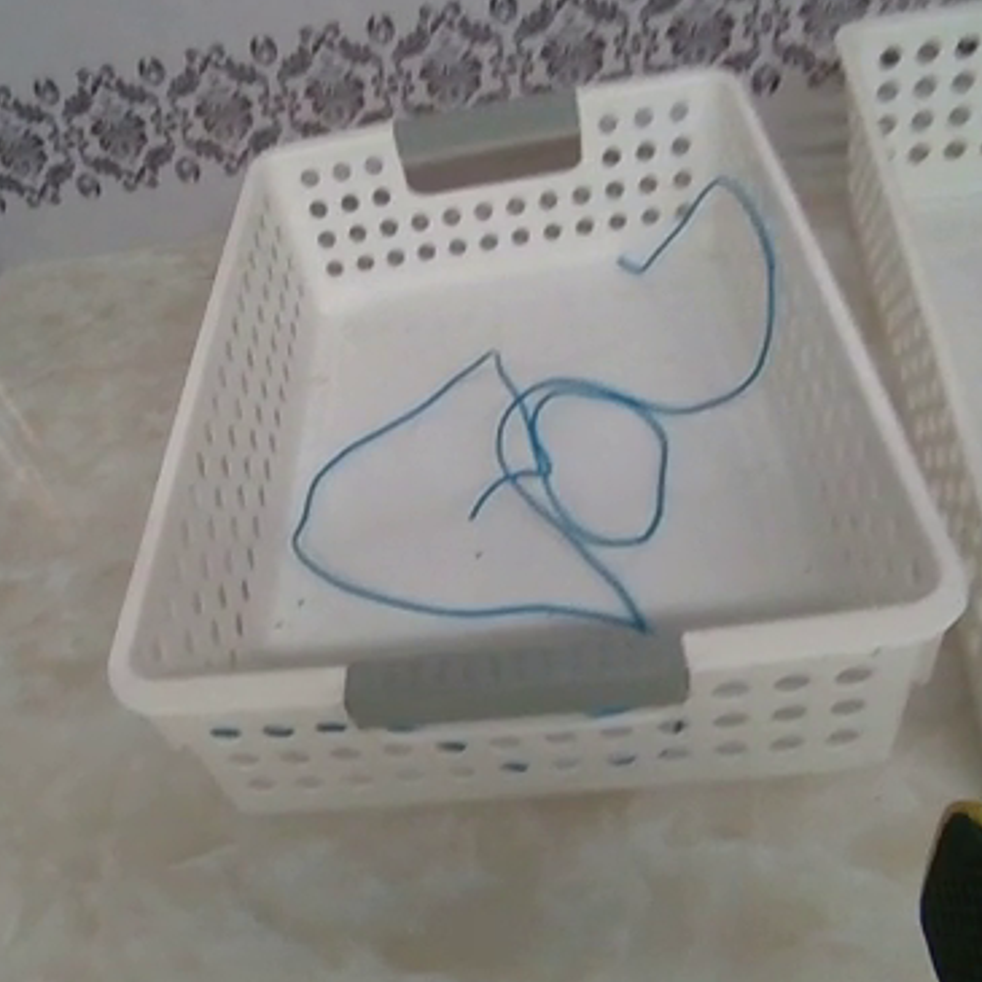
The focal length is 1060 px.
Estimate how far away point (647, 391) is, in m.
0.421
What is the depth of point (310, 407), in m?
0.463
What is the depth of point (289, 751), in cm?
28.4
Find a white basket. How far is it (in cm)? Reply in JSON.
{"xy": [800, 571], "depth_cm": 34.3}
